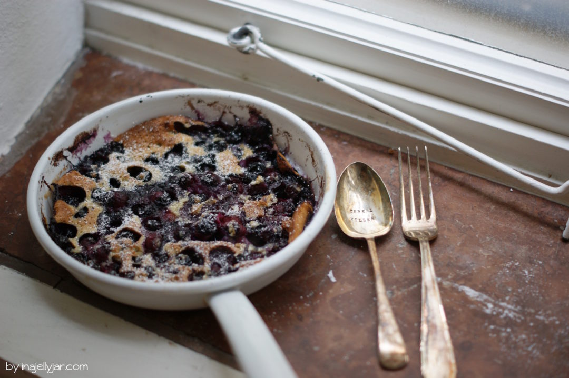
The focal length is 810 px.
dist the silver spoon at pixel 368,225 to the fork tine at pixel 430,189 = 2.3 inches
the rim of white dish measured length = 8.2 inches
